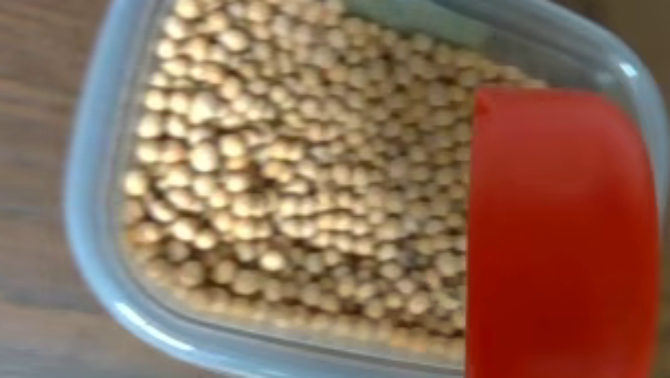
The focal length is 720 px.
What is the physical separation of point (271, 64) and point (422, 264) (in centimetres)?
7.3

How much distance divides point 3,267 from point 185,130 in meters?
0.086

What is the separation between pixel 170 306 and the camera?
0.185 meters

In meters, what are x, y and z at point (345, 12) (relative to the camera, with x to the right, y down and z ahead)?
(0.004, -0.050, 0.211)

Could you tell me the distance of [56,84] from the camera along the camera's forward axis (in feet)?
0.805

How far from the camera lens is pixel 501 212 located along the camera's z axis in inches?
4.13

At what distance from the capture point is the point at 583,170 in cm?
10.7

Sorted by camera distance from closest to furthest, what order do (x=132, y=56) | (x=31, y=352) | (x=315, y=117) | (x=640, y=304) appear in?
(x=640, y=304)
(x=132, y=56)
(x=315, y=117)
(x=31, y=352)

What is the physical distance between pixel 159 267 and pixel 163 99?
0.043 metres

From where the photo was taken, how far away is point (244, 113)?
0.205m

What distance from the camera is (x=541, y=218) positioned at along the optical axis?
0.341ft

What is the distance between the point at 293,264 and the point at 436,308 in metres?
0.045

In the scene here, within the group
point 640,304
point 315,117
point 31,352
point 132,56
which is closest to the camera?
point 640,304

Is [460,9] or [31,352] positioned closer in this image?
[460,9]

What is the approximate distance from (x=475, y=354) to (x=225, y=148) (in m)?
0.117

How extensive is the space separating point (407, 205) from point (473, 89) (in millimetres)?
42

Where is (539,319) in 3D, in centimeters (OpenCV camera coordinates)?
(3.0, 1.9, 10.0)

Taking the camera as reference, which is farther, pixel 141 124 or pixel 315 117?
pixel 315 117

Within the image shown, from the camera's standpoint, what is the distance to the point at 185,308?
0.188m

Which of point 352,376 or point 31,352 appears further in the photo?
point 31,352

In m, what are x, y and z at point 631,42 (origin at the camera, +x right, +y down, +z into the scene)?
(0.125, -0.062, 0.289)

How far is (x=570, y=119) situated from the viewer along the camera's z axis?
0.115 meters

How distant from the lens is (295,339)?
0.648ft
